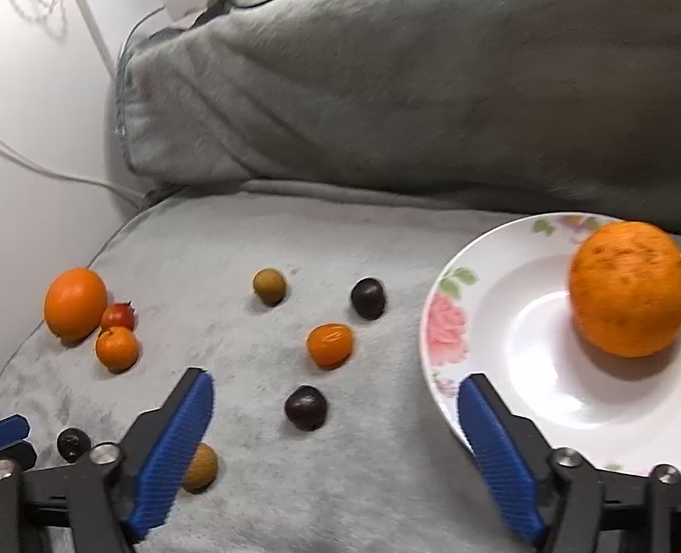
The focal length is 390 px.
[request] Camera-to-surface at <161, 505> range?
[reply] About 65 mm from the camera.
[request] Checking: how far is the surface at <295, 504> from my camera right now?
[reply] That's 169 mm.
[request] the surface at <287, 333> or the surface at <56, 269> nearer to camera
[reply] The surface at <287, 333> sits closer.
